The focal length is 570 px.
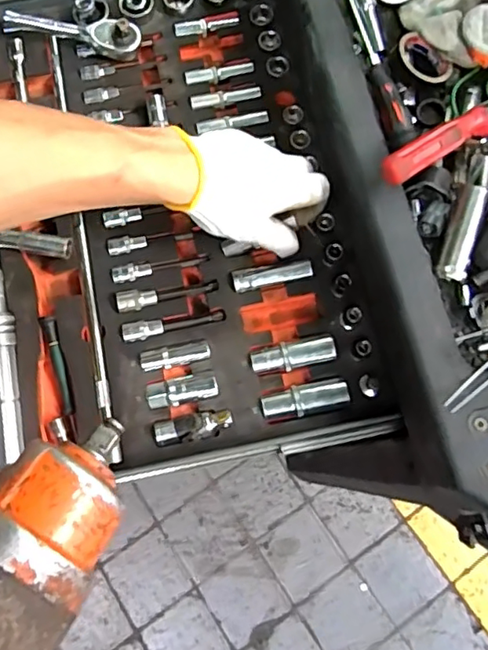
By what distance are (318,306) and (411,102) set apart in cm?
20.4

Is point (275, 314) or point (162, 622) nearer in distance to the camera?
point (275, 314)

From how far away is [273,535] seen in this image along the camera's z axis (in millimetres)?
1324

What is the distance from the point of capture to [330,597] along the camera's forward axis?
131.0 centimetres

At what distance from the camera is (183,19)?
61.4cm

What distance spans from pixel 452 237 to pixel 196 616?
3.605ft

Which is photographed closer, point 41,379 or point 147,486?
point 41,379

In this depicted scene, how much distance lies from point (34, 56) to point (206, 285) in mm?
337

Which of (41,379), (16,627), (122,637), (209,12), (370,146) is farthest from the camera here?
(122,637)

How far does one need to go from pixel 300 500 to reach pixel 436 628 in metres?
0.369

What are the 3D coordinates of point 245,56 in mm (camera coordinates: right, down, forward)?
(1, -304, 612)

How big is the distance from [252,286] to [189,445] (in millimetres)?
159

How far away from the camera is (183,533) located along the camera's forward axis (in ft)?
4.294

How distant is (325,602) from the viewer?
1306mm

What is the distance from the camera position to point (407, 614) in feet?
4.311

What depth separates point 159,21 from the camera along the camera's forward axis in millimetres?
611

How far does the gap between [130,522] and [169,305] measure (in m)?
0.899

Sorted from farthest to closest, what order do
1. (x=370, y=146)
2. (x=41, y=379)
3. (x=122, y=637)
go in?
(x=122, y=637) > (x=41, y=379) > (x=370, y=146)

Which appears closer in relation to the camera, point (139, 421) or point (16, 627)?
point (16, 627)

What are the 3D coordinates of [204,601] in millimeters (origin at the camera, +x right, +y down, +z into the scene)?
(-93, 587, 1283)

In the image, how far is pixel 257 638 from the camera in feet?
4.201

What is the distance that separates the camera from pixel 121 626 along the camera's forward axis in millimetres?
1260

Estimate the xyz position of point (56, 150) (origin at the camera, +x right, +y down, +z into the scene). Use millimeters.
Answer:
(-119, -110, 336)
